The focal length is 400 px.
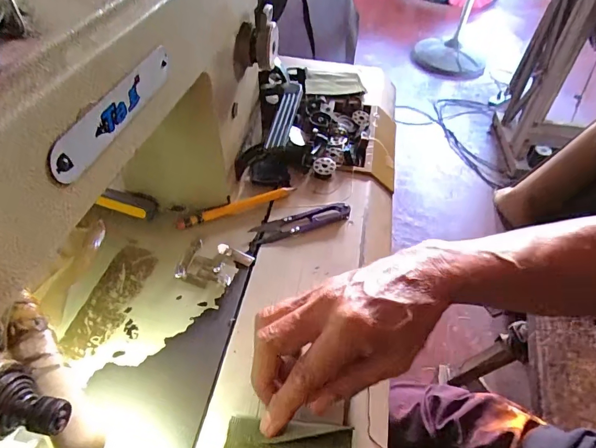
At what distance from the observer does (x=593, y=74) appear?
1.60m

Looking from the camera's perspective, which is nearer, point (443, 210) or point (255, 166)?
point (255, 166)

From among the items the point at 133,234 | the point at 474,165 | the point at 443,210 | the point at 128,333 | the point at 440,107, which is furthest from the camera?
the point at 440,107

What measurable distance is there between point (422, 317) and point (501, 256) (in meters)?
0.09

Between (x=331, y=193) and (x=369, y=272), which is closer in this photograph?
(x=369, y=272)

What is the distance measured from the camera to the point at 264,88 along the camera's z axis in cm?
46.3

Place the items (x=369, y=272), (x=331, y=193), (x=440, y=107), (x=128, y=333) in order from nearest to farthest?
(x=369, y=272)
(x=128, y=333)
(x=331, y=193)
(x=440, y=107)

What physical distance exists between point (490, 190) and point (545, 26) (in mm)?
753

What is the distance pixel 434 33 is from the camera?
2584 millimetres

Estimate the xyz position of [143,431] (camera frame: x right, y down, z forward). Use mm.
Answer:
(-102, 137, 268)

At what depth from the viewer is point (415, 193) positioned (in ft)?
5.51

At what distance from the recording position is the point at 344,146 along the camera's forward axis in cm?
47.8

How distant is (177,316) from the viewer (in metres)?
0.32

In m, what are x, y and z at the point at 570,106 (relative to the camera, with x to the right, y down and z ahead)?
(1.152, -0.498, 1.714)

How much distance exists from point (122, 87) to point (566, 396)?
711 millimetres

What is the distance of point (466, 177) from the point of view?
1780 millimetres

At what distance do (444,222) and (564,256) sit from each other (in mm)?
1357

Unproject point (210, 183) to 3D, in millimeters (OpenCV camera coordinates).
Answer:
(-83, -38, 383)

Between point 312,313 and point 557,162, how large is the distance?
1410mm

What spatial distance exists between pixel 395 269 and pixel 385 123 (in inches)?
12.15

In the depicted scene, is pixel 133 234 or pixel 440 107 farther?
pixel 440 107

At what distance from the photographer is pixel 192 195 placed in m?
0.39

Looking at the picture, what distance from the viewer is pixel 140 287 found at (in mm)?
339
